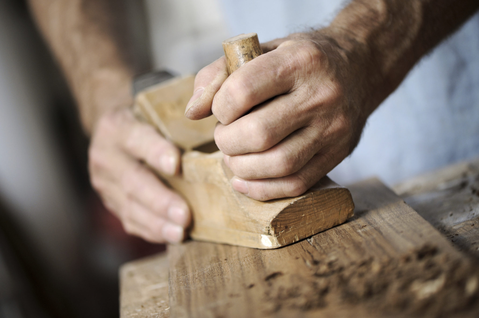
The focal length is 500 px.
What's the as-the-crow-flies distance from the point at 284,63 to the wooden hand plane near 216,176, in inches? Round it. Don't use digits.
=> Four inches.
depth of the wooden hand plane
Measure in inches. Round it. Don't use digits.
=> Fourteen inches.
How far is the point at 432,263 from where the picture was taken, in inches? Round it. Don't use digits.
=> Eleven inches.
